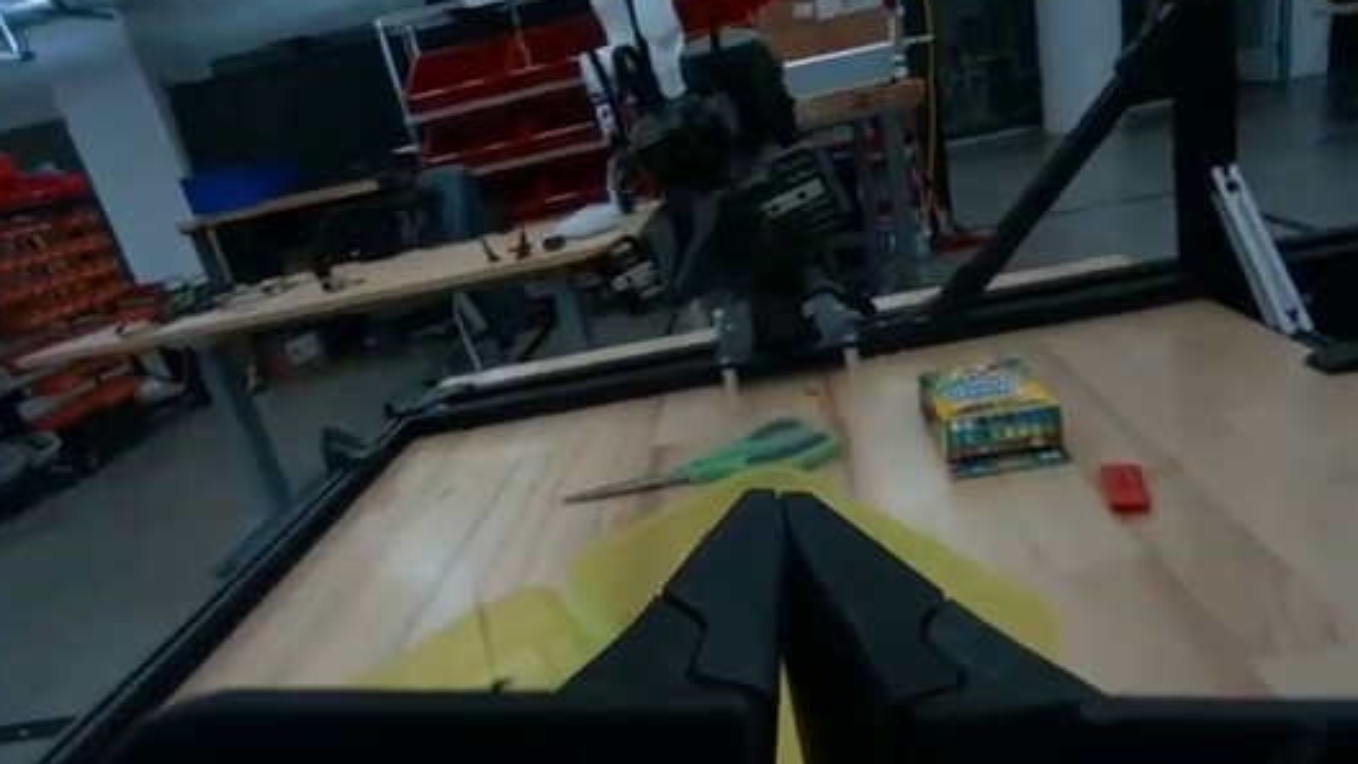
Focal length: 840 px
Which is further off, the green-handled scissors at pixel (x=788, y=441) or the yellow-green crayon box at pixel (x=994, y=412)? green-handled scissors
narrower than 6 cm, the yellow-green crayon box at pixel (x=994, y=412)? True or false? False.
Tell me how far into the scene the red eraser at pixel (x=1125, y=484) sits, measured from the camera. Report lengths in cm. 45.7
